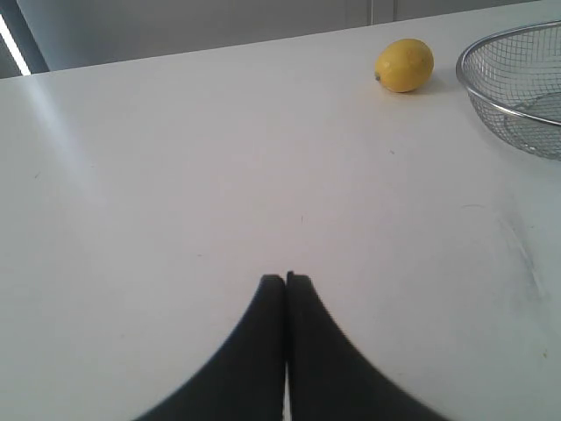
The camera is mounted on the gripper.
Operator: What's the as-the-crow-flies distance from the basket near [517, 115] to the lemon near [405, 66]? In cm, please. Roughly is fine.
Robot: 16
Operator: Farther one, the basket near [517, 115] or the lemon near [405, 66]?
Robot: lemon
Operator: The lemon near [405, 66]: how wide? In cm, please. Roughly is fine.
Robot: 6
